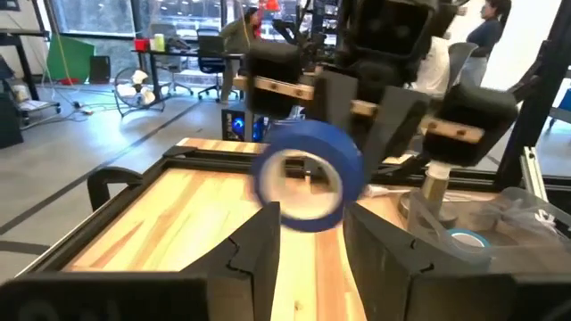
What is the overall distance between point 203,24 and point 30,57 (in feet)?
7.242

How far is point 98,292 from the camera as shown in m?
0.035

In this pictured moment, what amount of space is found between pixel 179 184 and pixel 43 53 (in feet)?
15.053

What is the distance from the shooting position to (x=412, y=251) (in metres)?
0.067

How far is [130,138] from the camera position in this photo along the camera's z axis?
3.066 m

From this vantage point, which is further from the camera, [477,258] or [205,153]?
[205,153]

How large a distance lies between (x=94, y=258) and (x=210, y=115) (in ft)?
12.306

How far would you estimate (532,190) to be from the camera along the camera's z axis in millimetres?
529

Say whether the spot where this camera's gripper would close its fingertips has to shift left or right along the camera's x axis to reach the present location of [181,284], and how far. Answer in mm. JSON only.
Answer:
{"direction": "left", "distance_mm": 23}

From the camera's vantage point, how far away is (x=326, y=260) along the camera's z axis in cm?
40.2

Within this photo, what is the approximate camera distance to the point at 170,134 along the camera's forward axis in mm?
3253

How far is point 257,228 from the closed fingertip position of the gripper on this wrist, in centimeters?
3.5

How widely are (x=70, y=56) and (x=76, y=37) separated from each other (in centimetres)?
71.7

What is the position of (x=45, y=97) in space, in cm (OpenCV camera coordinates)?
(-319.8, -87.1, 378.5)

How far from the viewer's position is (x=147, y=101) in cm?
391.3

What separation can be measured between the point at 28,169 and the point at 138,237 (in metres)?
2.722

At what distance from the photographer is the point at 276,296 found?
344 millimetres

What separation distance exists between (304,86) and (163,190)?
0.434m

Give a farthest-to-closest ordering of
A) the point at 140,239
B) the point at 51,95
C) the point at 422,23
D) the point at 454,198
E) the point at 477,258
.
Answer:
the point at 51,95 → the point at 454,198 → the point at 140,239 → the point at 477,258 → the point at 422,23

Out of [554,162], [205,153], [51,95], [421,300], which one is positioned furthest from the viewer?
[51,95]

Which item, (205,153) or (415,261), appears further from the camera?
(205,153)

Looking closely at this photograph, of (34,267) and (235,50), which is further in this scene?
(235,50)

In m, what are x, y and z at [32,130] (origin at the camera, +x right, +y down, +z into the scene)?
(-2.815, -0.361, 3.157)

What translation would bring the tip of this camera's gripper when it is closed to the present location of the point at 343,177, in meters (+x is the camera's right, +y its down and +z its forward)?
(0.017, -0.012, 0.028)

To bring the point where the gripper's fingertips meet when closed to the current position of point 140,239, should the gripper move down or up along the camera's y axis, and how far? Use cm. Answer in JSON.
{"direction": "down", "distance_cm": 9.3}

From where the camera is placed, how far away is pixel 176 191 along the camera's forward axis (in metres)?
0.551

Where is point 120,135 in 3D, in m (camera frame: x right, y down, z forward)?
(-1.834, -0.311, 3.163)
